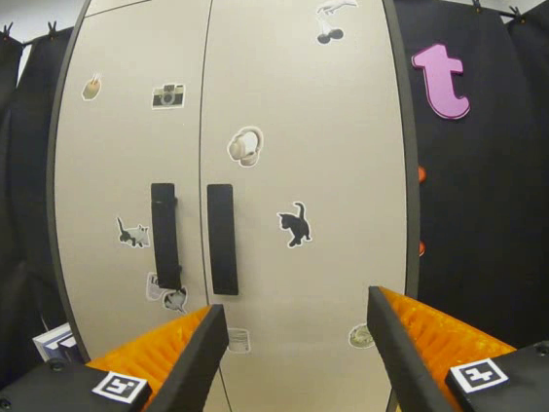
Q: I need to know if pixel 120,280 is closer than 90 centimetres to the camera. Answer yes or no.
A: yes
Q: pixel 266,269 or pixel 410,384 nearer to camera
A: pixel 410,384
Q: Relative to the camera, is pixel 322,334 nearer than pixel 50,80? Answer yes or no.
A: yes
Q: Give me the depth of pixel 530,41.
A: 69.7 centimetres
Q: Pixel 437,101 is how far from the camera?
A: 79.8 centimetres
